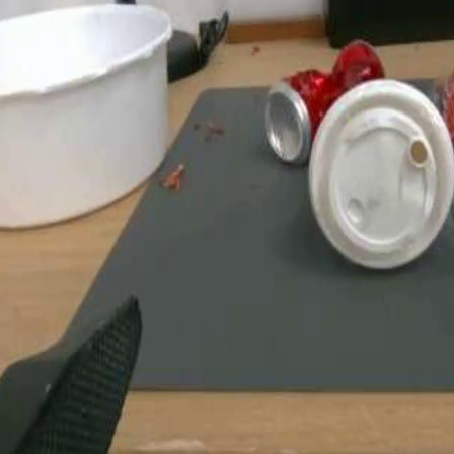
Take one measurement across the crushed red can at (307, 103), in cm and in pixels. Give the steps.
True size ≈ 13.8 cm
Edges: (270, 144), (364, 42)
Apparent size = sqrt((364 - 270)^2 + (144 - 42)^2) = 139 px
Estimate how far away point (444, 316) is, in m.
0.290
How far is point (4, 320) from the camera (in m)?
0.321
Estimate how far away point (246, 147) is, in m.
0.482
